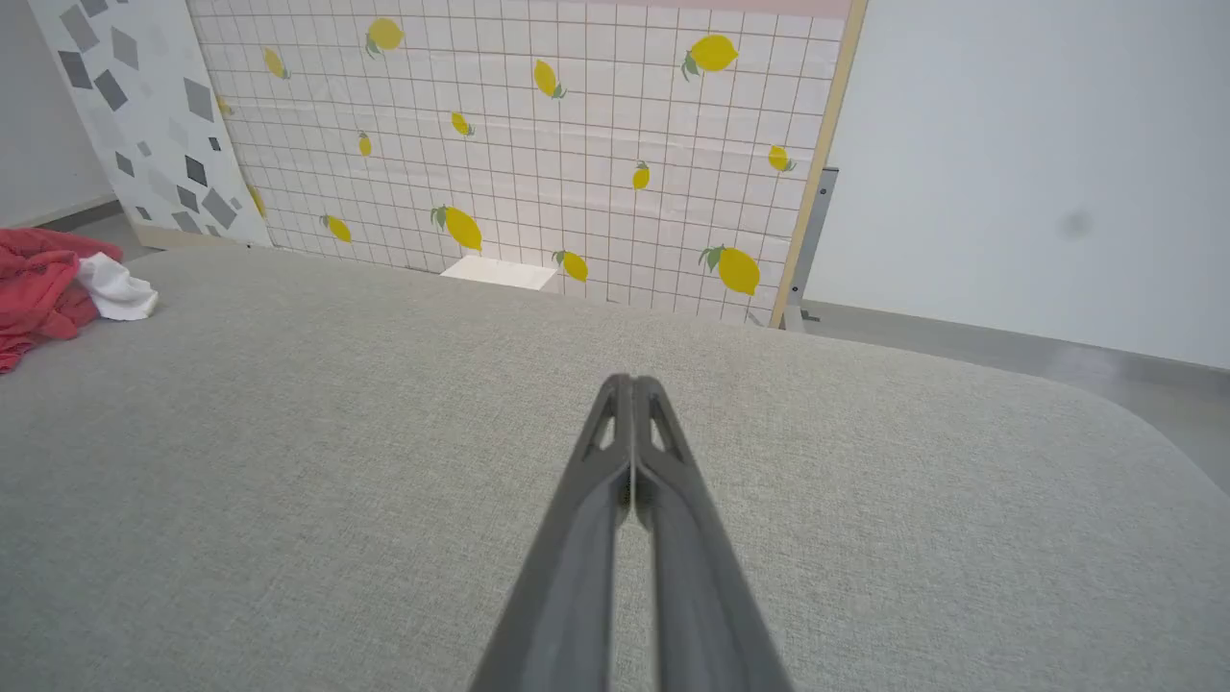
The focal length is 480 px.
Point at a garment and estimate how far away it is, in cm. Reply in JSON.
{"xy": [126, 299], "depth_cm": 39.5}
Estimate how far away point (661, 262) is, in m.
0.947
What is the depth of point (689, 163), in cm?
83.3
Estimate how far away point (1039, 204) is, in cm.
87.8
